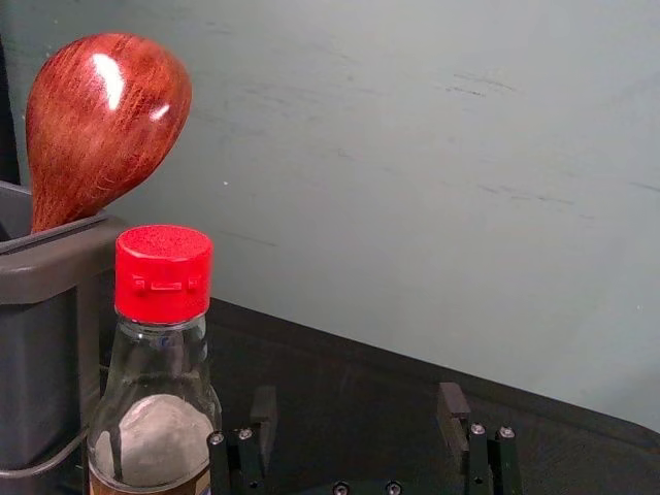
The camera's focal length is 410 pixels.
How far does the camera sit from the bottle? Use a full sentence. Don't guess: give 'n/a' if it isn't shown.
The distance between the lens and the bottle is 0.133 meters.

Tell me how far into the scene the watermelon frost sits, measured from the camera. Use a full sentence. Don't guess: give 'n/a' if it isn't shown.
n/a

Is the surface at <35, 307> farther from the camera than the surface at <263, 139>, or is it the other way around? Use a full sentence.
Comparing the surface at <35, 307> with the surface at <263, 139>, the object at greater depth is the surface at <263, 139>.

